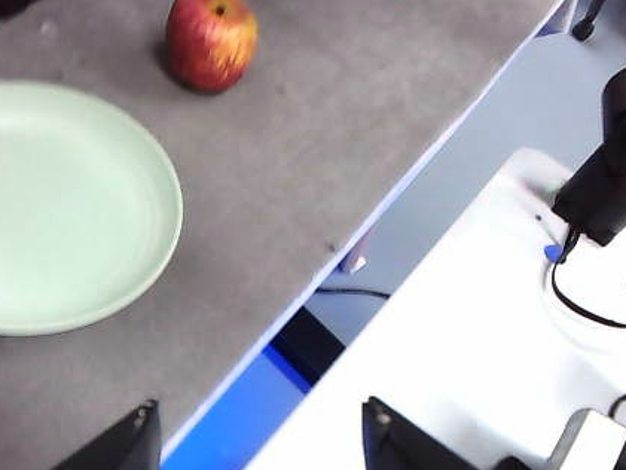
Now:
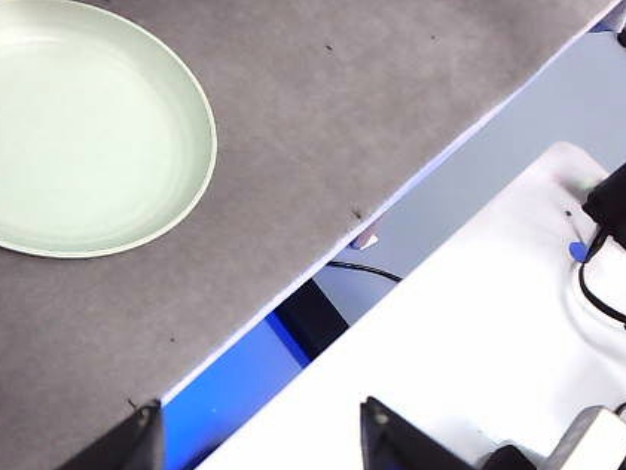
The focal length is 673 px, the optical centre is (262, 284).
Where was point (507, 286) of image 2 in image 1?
[488, 297]
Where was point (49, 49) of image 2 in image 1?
[9, 131]
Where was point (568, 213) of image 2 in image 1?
[539, 217]
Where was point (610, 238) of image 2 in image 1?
[582, 236]
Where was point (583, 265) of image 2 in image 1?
[557, 267]
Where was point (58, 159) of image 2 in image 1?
[28, 236]
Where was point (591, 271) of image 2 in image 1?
[567, 273]
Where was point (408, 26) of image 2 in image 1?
[355, 59]
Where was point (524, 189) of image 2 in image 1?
[491, 200]
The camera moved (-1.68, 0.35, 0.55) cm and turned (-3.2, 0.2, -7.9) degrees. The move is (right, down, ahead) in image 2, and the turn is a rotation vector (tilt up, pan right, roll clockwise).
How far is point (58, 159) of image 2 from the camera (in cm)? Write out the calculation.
In image 1: (28, 236)
Lens distortion: small
Without the rotation = (28, 236) rotated by (3.2, -0.2, 7.9) degrees = (35, 166)
Parallax in x = 35 − 58 = -23 px
Pixels from centre = 35 − 262 = -227 px
Depth = (focal length × move right − pixels from centre × move ahead) / parallax = (673 × (-1.68) − (-227) × 0.55) / (-23) = (-1130.64 − (-124.85)) / (-23) = -1005.79 / (-23) = 43.7 cm
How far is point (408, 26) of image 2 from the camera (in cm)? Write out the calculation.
In image 1: (355, 59)
Lens distortion: small
Without the rotation = (355, 59) rotated by (3.2, -0.2, 7.9) degrees = (388, 32)
Parallax in x = 388 − 408 = -20 px
Pixels from centre = 388 − 262 = 126 px
Depth = (focal length × move right − pixels from centre × move ahead) / parallax = (673 × (-1.68) − 126 × 0.55) / (-20) = (-1130.64 − 69.3) / (-20) = -1199.94 / (-20) = 60.0 cm
